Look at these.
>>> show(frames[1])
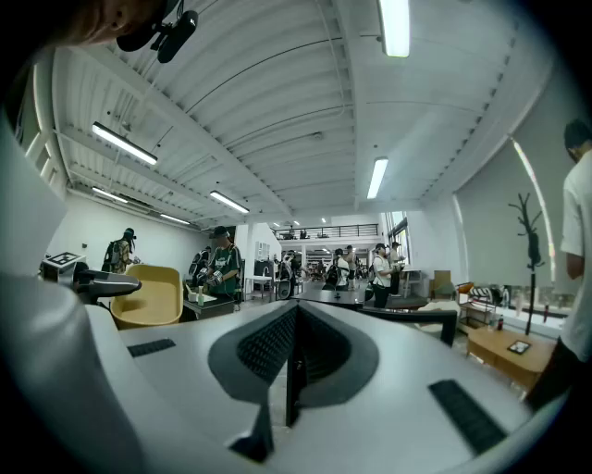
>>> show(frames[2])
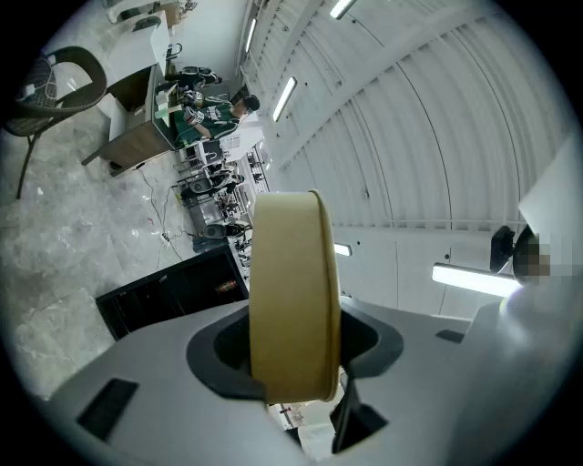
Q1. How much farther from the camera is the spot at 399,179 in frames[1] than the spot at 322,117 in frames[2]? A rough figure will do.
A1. 0.6 m

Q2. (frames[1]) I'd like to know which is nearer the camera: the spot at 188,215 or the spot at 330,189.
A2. the spot at 330,189

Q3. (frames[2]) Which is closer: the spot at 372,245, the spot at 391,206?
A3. the spot at 391,206

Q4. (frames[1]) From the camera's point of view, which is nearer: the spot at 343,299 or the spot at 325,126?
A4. the spot at 343,299

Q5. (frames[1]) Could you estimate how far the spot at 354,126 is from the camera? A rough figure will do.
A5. 1.4 m

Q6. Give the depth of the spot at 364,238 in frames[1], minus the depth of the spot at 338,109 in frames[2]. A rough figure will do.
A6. 3.8 m

